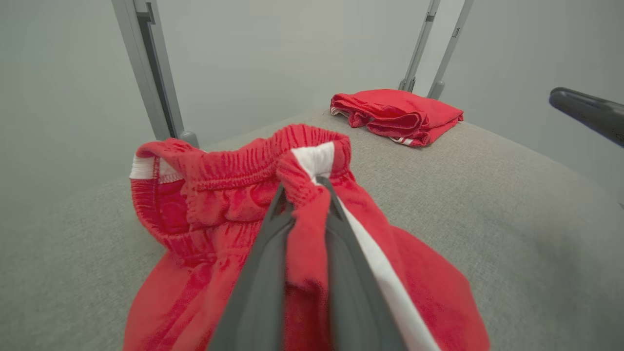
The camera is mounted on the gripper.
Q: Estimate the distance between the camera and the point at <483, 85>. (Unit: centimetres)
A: 84.1
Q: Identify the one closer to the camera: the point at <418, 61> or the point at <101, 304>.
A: point at <101, 304>
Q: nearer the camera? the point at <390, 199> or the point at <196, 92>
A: point at <390, 199>
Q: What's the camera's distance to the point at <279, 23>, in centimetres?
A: 55.6
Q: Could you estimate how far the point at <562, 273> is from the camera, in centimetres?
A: 21.1
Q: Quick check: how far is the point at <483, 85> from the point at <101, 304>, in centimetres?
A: 109.3
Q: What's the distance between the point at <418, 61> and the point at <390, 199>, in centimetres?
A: 106.1
